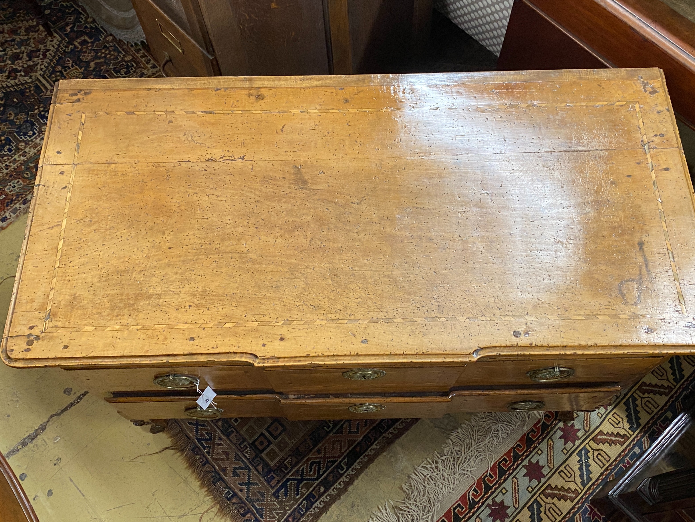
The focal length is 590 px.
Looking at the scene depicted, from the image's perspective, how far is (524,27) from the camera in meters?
1.53

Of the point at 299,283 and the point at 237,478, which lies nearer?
the point at 299,283

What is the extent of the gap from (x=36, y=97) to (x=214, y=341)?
1.64m

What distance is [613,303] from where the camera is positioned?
109 centimetres

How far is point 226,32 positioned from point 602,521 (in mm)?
1682

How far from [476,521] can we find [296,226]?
41.0 inches

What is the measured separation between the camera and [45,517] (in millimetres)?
1693

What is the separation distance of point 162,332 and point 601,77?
1066 mm

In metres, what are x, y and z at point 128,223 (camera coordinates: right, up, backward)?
(-0.44, 0.07, -1.19)

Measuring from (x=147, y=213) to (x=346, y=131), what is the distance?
0.44 meters

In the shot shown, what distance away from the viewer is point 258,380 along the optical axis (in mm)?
1277

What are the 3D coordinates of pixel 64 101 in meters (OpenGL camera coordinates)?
(-0.61, 0.34, -1.29)

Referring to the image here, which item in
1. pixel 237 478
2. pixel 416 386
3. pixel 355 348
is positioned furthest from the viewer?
pixel 237 478

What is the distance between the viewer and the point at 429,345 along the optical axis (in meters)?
1.07

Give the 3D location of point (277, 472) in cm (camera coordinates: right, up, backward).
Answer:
(-20, -61, -172)

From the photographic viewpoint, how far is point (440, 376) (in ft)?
4.00

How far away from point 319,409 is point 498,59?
127 centimetres

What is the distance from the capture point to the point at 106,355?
43.1 inches

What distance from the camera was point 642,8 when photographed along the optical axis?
4.26ft

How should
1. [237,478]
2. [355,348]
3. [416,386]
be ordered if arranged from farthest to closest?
[237,478], [416,386], [355,348]

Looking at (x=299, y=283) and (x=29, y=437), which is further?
(x=29, y=437)

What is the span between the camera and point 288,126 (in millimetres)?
1263

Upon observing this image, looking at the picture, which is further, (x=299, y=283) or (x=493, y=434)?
(x=493, y=434)
